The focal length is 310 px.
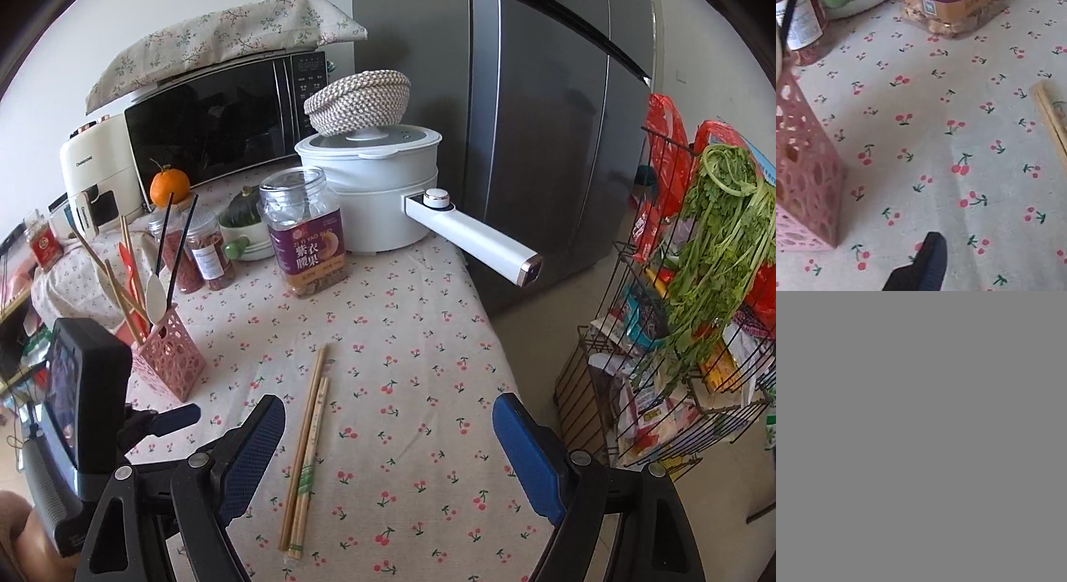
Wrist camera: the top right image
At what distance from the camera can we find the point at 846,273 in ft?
0.609

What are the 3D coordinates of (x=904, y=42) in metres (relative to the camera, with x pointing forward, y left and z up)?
(0.310, 0.022, 0.105)

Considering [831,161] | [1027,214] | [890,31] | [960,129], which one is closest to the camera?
[1027,214]

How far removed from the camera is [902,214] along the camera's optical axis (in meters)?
0.201

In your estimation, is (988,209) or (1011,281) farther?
(988,209)

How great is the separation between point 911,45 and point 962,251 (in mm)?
208

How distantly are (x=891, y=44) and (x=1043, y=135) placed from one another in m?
0.184

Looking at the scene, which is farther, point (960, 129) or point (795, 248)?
point (960, 129)

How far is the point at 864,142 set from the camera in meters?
0.245

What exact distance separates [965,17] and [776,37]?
0.643ft

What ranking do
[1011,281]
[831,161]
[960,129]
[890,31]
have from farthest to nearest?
[890,31], [960,129], [831,161], [1011,281]

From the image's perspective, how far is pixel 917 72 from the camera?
0.278m

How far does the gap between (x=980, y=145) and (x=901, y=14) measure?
0.191 meters

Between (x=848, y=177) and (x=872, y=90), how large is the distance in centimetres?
8.6

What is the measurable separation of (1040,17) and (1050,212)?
221mm

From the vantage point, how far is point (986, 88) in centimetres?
25.0

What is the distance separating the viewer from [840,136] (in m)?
0.254

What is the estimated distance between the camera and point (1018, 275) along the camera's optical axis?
0.525ft

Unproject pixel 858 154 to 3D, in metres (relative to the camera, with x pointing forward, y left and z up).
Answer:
(0.239, 0.049, -0.006)

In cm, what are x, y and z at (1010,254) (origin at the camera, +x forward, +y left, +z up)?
(16.9, -4.9, -6.3)

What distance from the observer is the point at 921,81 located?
0.886 feet

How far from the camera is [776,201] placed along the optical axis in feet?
0.465
